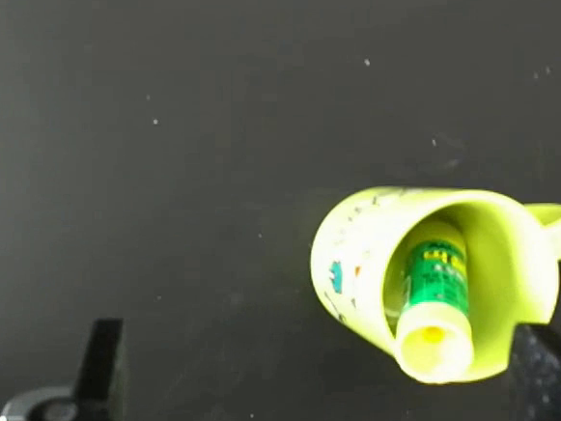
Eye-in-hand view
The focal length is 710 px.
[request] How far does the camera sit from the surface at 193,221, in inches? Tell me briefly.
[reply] The distance from the camera to the surface at 193,221 is 15.2 inches.
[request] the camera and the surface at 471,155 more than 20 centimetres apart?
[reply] yes
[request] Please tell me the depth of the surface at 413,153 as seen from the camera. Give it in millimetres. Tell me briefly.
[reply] The camera is separated from the surface at 413,153 by 417 millimetres.
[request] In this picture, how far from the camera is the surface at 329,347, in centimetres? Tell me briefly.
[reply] Measured from the camera, the surface at 329,347 is 41.3 centimetres away.
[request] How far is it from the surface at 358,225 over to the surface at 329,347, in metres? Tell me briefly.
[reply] The surface at 358,225 and the surface at 329,347 sit about 0.093 metres from each other.
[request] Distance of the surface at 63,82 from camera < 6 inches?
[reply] no
